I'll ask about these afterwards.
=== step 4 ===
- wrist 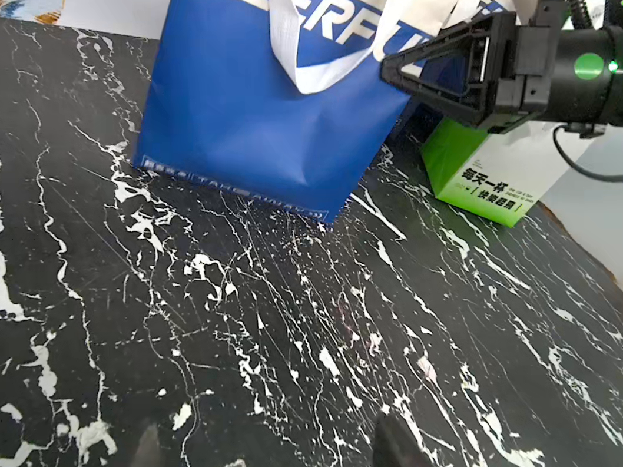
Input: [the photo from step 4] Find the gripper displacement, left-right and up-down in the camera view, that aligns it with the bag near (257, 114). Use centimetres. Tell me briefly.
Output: Move the gripper 1.1 cm left and 1.2 cm up.
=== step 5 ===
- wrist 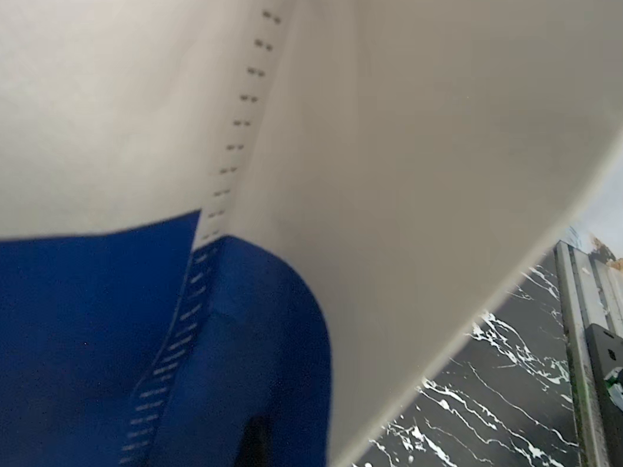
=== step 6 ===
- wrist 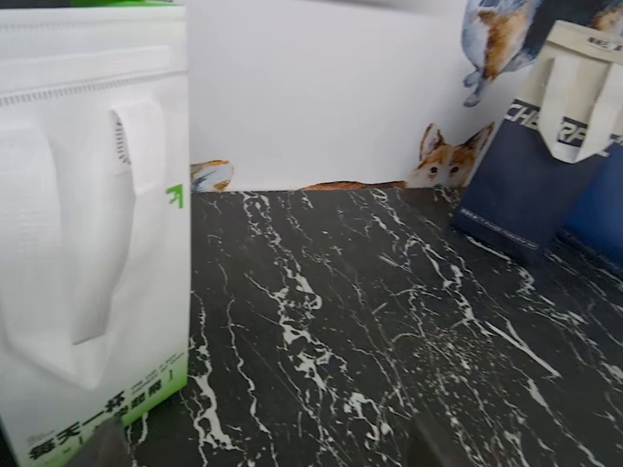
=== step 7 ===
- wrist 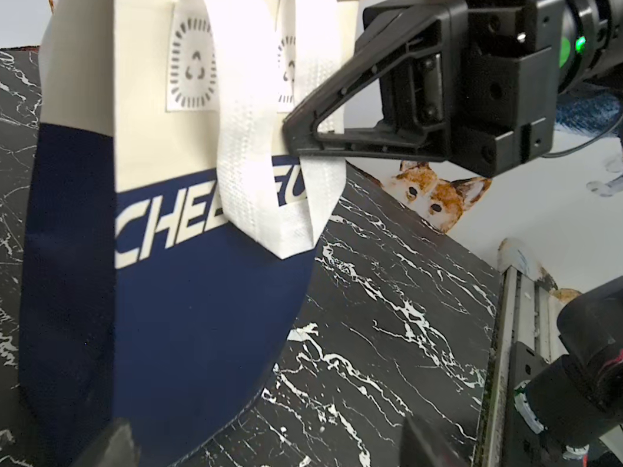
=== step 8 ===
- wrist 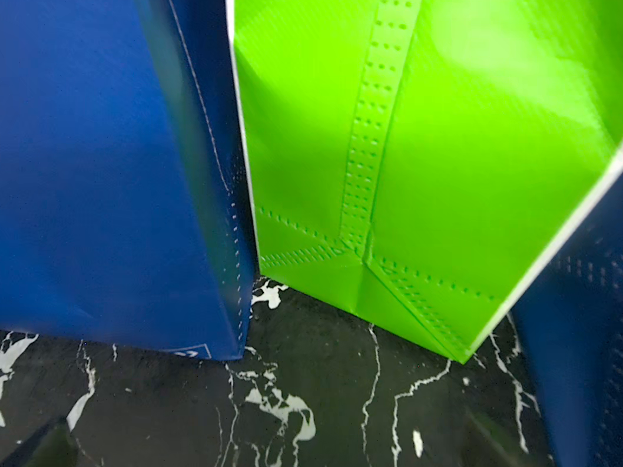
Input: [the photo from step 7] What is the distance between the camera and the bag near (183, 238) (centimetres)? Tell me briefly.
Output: The camera is 14.7 cm from the bag near (183, 238).
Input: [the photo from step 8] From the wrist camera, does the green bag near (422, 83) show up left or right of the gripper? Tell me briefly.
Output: Right!
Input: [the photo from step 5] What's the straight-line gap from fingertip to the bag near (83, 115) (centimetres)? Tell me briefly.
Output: The gap is 8.0 cm.
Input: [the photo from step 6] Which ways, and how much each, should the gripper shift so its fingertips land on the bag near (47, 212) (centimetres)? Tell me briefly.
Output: 9.3 cm left, 1.5 cm up and 8.5 cm forward to get there.
